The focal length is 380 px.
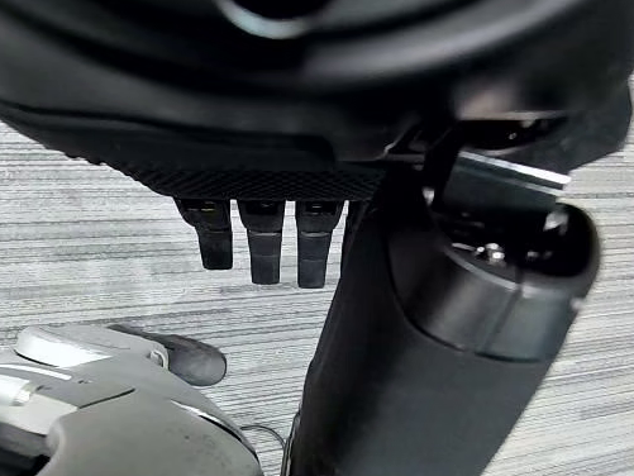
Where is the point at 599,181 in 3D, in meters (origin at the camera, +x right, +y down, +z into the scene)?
(0.525, -0.103, 0.746)

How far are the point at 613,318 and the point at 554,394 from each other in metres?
0.19

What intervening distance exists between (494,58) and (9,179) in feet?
2.08

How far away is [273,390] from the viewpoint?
56.5 centimetres

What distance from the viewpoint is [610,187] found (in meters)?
0.75

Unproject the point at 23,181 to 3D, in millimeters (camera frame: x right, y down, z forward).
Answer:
(-397, -76, 508)

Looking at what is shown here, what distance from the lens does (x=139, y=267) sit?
532 mm

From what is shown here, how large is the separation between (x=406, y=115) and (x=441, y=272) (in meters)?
0.02

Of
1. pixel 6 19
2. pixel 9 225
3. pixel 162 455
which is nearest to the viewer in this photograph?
pixel 6 19

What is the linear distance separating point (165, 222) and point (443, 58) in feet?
1.80

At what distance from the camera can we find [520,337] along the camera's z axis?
1.89 inches

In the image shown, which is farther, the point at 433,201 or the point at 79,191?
the point at 79,191

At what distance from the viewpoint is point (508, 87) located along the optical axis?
0.165ft

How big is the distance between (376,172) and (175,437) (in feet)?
0.27

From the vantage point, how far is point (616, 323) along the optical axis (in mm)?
752

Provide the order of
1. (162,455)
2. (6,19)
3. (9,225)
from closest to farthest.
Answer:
1. (6,19)
2. (162,455)
3. (9,225)

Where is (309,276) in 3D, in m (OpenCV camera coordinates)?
(-0.004, 0.020, 0.192)

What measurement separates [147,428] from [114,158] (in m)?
0.07

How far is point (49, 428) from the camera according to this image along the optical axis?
0.306ft

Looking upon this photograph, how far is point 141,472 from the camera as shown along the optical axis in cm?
7.0

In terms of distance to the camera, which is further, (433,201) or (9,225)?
(9,225)

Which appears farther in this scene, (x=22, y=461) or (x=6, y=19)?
(x=22, y=461)

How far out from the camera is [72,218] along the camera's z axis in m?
0.52
